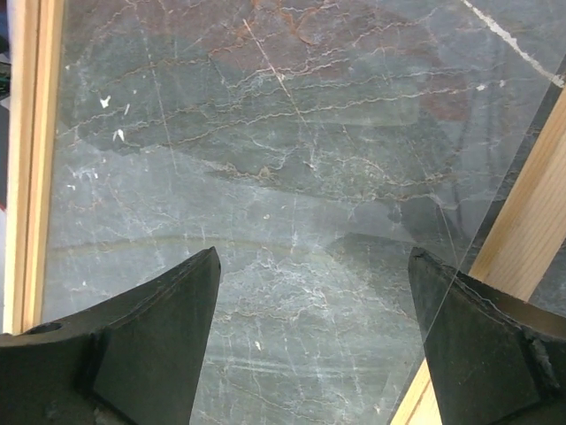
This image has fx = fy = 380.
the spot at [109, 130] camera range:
261 millimeters
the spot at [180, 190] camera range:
232 millimeters
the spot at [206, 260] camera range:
134 millimeters
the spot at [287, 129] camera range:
184 millimeters
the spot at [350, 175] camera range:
170 millimeters
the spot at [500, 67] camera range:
130 millimeters
